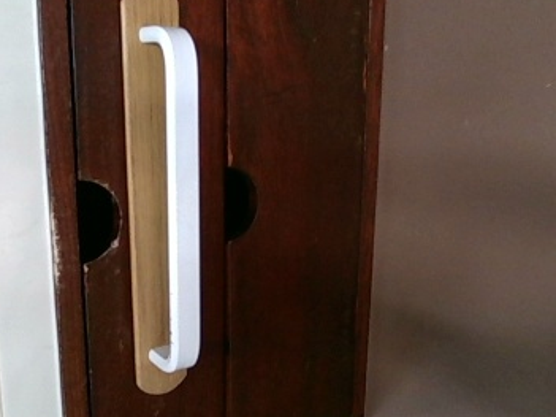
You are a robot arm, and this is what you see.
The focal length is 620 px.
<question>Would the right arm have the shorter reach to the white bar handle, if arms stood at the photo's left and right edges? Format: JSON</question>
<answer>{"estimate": "no"}</answer>
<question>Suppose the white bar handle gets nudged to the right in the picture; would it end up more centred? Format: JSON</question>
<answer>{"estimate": "yes"}</answer>
